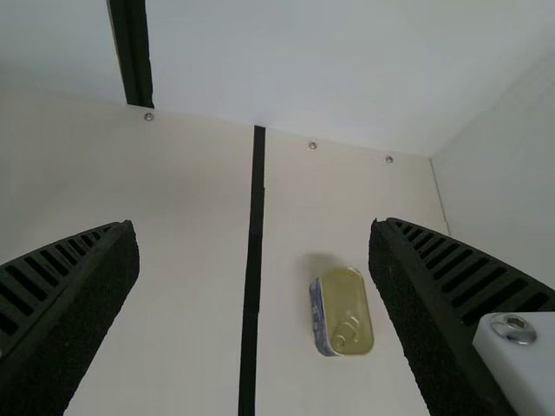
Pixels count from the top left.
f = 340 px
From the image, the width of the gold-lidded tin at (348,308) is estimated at 6.7 centimetres.
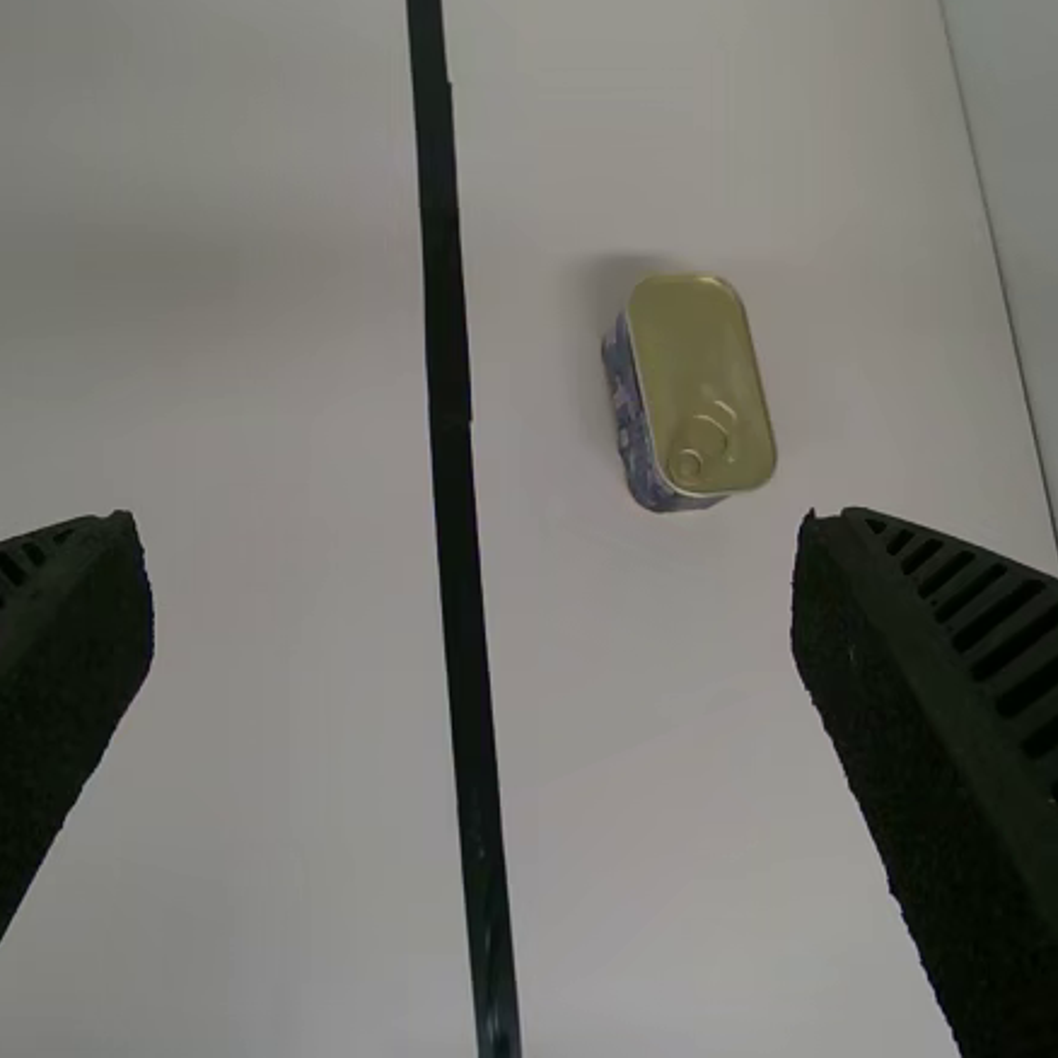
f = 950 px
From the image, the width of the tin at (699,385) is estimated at 6.6 centimetres.
